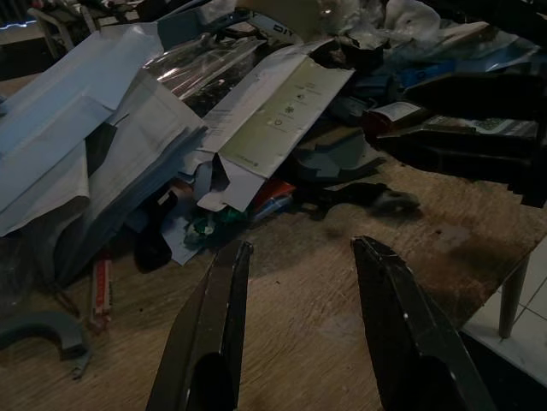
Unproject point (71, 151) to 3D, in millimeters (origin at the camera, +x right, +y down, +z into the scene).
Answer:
(-134, -33, 229)

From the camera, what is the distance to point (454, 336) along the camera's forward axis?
70 mm

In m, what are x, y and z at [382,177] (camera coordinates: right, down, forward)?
(0.088, -0.021, 0.296)

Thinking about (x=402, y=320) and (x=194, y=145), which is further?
(x=194, y=145)

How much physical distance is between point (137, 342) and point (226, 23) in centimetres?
29.7

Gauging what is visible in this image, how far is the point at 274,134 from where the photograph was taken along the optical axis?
255 mm

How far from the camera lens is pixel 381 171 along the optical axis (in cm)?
30.3

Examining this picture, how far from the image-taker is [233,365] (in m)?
0.074

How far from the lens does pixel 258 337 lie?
191 mm

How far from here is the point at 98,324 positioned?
198mm

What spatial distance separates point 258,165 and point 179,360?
0.602 ft

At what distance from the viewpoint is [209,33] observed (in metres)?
0.336

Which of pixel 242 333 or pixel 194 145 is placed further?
pixel 194 145

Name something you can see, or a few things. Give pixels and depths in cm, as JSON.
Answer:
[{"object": "carton", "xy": [273, 110], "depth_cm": 26.9}]

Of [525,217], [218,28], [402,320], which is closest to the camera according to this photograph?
[402,320]

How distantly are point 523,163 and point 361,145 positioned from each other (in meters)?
0.151

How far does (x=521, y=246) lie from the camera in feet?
0.759

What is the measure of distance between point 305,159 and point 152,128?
0.420 ft
